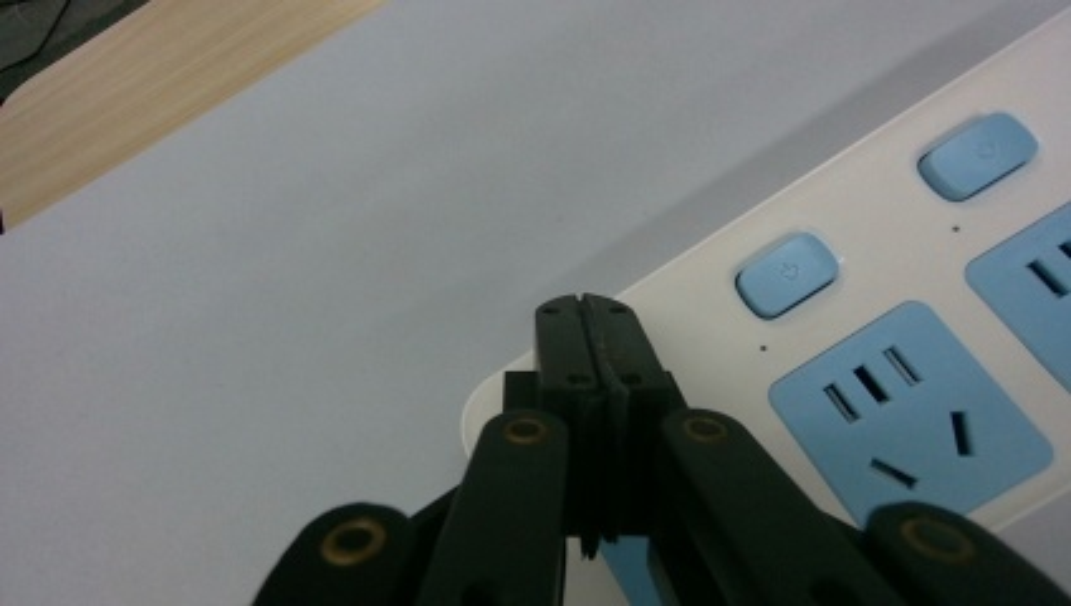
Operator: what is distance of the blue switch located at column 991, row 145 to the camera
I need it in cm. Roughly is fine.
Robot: 10 cm
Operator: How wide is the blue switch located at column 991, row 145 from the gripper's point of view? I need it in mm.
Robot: 11 mm
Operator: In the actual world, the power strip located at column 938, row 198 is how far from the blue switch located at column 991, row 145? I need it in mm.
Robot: 13 mm
